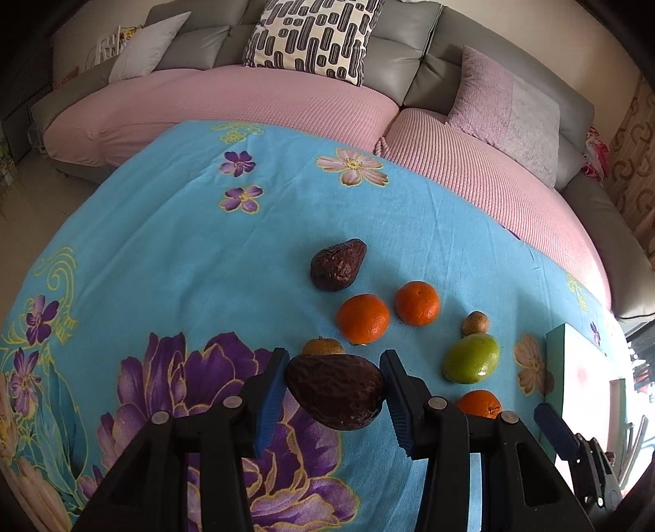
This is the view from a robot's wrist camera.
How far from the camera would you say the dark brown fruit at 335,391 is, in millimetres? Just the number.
92
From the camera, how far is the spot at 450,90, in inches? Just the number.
22.1
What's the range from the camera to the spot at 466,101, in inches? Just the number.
18.9
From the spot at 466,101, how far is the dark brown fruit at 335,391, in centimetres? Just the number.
77.9
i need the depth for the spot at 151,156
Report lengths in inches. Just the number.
8.9
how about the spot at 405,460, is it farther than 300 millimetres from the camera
No.
